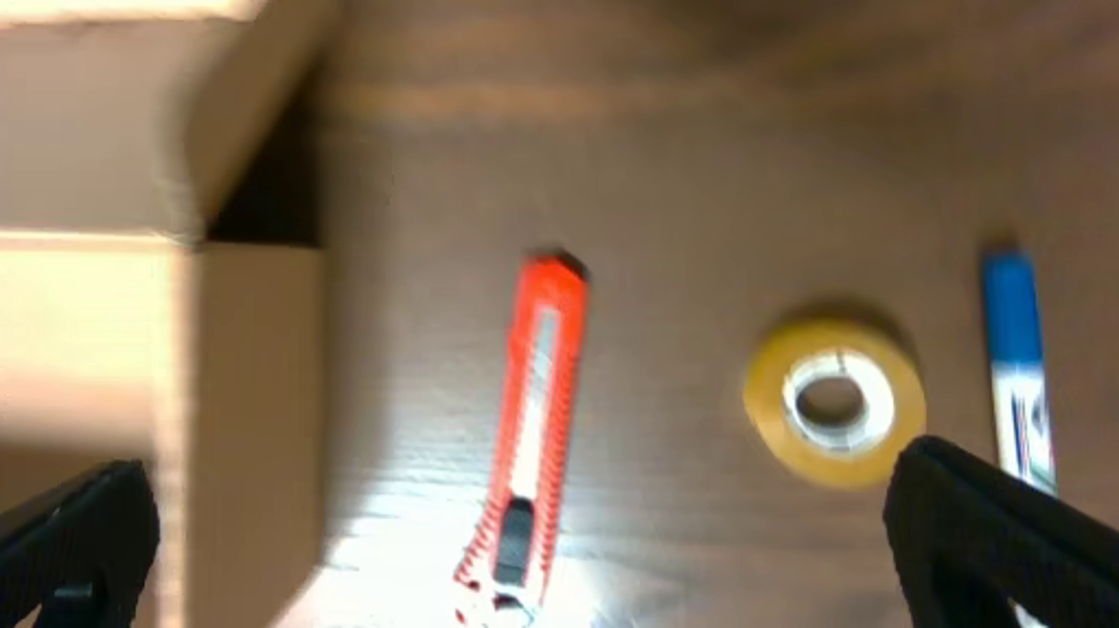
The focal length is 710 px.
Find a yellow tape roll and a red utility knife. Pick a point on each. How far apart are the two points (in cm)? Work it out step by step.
Yellow tape roll: at (841, 454), depth ~ 24.5 cm
Red utility knife: at (502, 574), depth ~ 27.1 cm
Offset in the image plane ~ 12.9 cm
Depth offset = 27.1 - 24.5 = 2.6 cm
Distance = sqrt(offset in the image plane**2 + depth offset**2) = sqrt(12.9**2 + 2.6**2) = 13.2 cm
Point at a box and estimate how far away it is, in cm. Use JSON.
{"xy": [40, 340], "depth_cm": 30.6}
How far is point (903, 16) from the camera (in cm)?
25.5
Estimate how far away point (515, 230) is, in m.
0.277
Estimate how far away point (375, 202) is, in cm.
28.6
